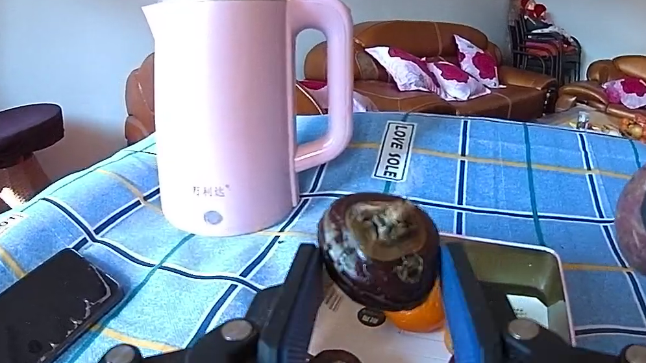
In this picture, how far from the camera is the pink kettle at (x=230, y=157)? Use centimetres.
The pink kettle at (x=230, y=157) sits about 31.5cm away.
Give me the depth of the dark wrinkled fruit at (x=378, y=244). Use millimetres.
Somewhere near 112mm.
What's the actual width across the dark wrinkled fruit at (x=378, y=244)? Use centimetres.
My estimate is 3.5cm.
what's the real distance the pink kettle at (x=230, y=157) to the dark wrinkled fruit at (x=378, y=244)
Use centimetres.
It's about 23.9cm.
